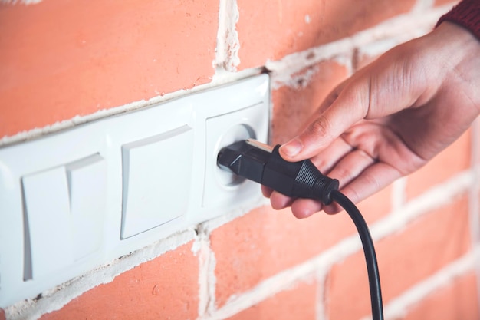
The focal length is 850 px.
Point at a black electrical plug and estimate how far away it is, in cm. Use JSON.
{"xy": [277, 171], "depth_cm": 54.3}
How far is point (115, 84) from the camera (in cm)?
49.4
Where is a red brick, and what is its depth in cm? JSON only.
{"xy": [274, 245], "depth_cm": 64.1}
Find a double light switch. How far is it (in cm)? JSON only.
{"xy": [63, 214], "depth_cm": 47.4}
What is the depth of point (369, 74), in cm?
57.2
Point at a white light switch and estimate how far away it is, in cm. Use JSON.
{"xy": [156, 179], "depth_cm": 51.4}
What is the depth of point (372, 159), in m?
0.65
